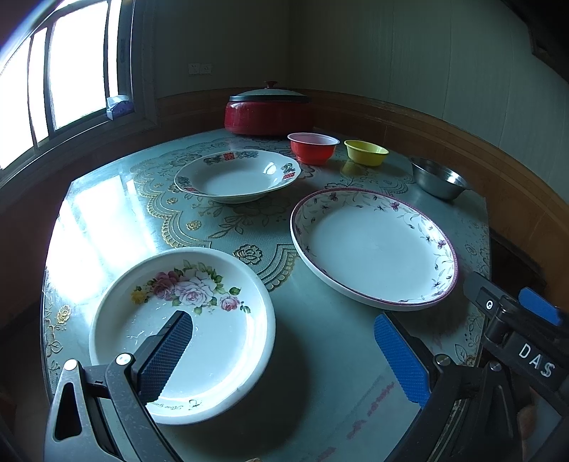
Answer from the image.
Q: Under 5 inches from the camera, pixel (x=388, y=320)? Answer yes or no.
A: Yes
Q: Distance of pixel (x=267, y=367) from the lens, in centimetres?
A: 14.8 centimetres
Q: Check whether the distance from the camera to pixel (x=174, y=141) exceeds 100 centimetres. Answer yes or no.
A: No
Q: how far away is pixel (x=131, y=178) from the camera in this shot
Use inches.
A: 16.3 inches
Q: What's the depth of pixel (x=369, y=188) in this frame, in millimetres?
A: 389 millimetres
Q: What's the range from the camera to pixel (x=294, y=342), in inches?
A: 6.5 inches
